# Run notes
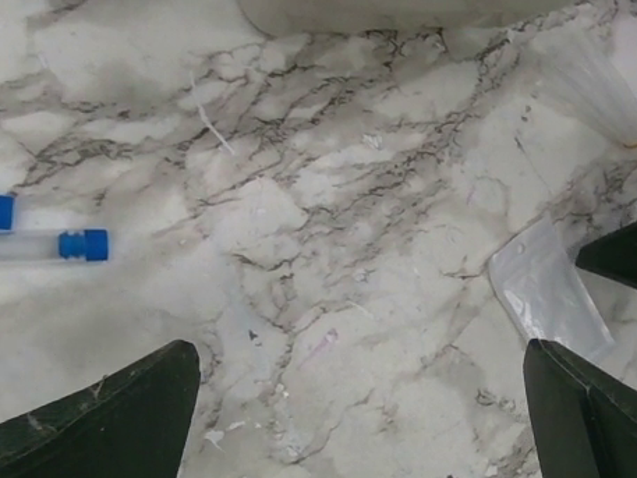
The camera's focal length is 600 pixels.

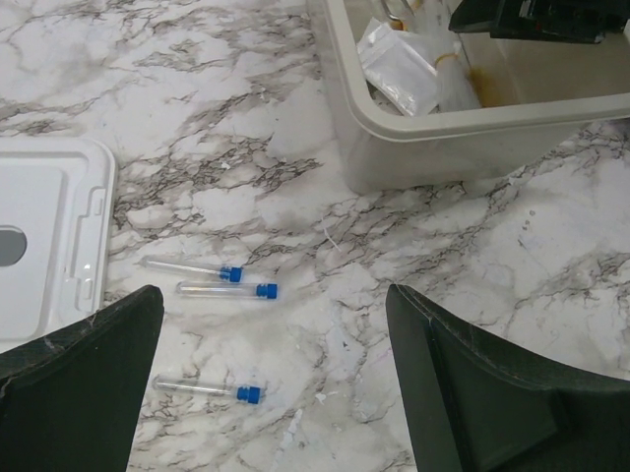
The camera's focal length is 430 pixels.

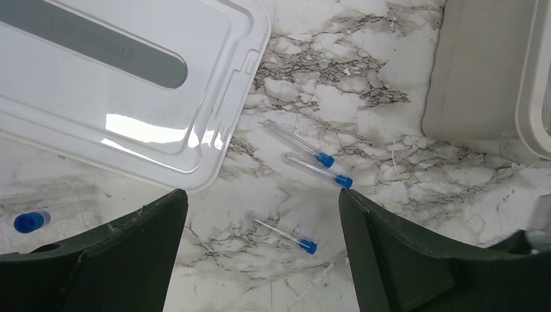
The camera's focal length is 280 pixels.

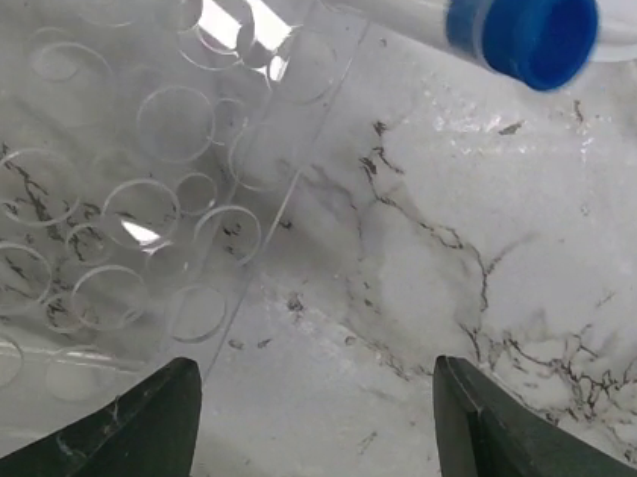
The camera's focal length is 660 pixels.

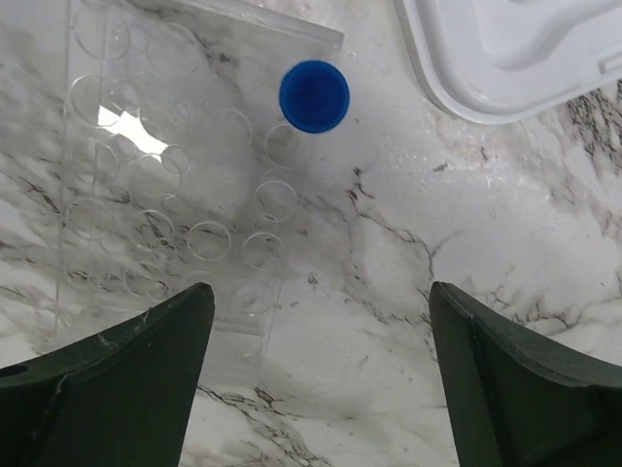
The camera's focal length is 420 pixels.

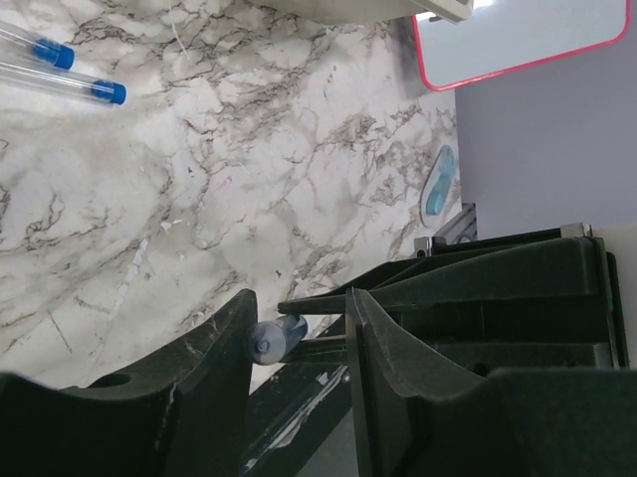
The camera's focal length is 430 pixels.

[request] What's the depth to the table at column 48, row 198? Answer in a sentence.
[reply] The camera is 25.0 cm from the table at column 48, row 198.
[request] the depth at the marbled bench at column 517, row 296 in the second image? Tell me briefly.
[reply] Looks like 38.7 cm.
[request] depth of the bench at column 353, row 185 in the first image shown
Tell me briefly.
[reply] 30.3 cm, roughly.
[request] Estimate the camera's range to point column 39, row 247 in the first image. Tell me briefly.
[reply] 24.3 cm from the camera.
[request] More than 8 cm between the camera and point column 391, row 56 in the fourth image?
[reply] Yes
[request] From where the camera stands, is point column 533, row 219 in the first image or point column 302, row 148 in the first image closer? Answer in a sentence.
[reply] It looks like point column 302, row 148 in the first image is nearer.
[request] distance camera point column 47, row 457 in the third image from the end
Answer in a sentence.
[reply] It's about 8.8 cm away.
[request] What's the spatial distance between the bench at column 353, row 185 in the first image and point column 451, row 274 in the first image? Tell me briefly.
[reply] Around 7.4 cm.
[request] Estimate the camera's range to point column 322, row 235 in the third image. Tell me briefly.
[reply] Somewhere near 32.5 cm.
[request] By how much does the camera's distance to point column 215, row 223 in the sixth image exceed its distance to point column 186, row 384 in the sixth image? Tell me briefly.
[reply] 27.9 cm.
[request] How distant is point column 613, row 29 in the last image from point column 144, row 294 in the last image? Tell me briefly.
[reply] 66.9 cm
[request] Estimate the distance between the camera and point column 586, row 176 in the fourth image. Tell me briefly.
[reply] Depth: 18.2 cm.
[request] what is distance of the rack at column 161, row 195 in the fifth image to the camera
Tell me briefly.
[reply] Roughly 17.3 cm.
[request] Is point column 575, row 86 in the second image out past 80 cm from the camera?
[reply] No
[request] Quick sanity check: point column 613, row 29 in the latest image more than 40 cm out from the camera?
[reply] Yes
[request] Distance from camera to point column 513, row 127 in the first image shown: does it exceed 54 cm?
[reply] No
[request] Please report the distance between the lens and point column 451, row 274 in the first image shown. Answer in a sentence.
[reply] It's 32.2 cm away.
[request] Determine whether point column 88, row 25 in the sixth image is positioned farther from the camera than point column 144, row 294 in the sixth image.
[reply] No
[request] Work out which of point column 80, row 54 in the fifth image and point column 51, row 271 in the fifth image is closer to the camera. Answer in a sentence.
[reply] Pretty sure it's point column 80, row 54 in the fifth image.
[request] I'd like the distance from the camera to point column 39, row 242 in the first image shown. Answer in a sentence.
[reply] It's 24.4 cm away.
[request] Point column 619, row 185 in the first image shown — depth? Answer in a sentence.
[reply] The camera is 38.3 cm from point column 619, row 185 in the first image shown.
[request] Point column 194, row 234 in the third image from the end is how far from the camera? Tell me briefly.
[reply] 17.2 cm or so.
